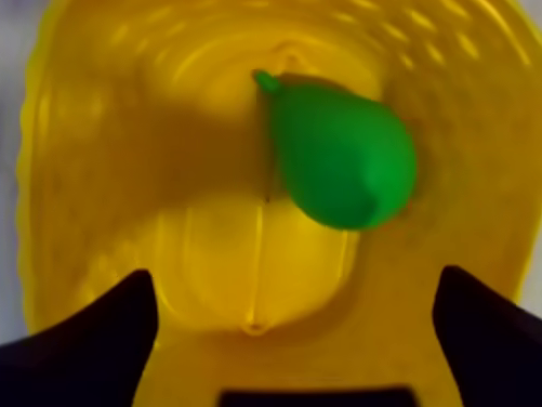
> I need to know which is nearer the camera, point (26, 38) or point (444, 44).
point (444, 44)
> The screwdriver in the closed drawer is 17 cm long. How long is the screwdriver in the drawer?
17 cm
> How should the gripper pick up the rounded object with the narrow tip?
Close the fingers gently around its wide part and lift it straight up.
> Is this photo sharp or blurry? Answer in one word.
Blurry
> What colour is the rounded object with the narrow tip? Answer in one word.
Green
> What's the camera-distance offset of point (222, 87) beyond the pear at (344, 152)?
approximately 38 mm
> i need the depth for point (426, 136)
approximately 200 mm
